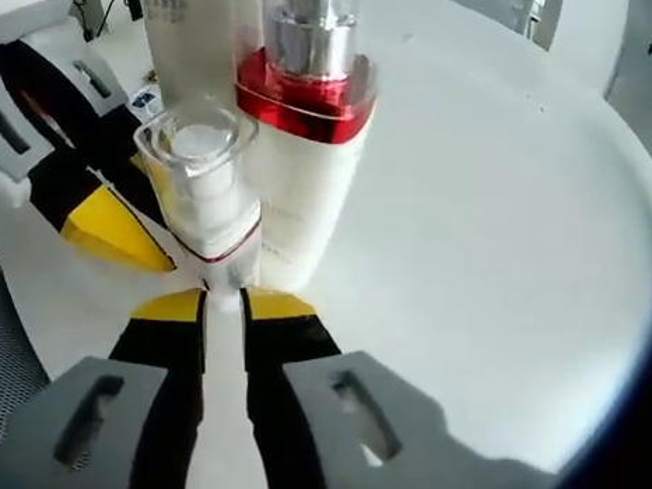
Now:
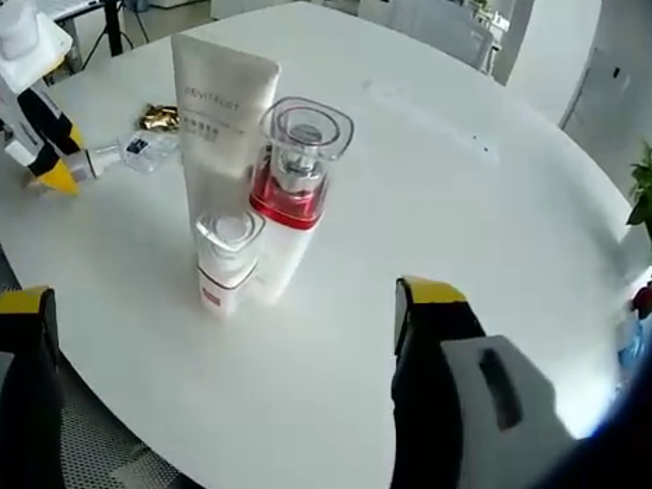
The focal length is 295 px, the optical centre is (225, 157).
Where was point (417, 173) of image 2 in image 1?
[474, 129]
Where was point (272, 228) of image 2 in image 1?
[277, 146]
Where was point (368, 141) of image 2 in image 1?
[415, 91]
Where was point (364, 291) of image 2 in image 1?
[421, 272]
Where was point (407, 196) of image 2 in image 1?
[466, 153]
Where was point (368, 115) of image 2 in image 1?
[412, 65]
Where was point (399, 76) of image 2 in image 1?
[441, 32]
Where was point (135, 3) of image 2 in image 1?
out of view
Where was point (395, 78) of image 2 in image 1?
[437, 34]
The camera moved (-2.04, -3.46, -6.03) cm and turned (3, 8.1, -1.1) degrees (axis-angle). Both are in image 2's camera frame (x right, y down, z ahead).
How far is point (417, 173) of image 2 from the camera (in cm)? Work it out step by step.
Same point in image 1: (474, 129)
Lens distortion: too large to triangulate
Depth by eye ≈ 33.1 cm
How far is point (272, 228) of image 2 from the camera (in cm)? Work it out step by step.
Same point in image 1: (277, 146)
Lens distortion: small
Corrected for the turn = (277, 146) rotated by (-3, -8.1, 1.1) degrees = (235, 162)
Disparity in y = 162 - 228 = -66 px
Pixels from centre = 162 - 157 = 5 px
Depth = (focal length × move down - pixels from centre × move ahead) / disparity = (295 × (-3.46) - 5 × (-6.03)) / (-66) = (-1020.7 - (-30.15)) / (-66) = -990.55 / (-66) = 15.0 cm
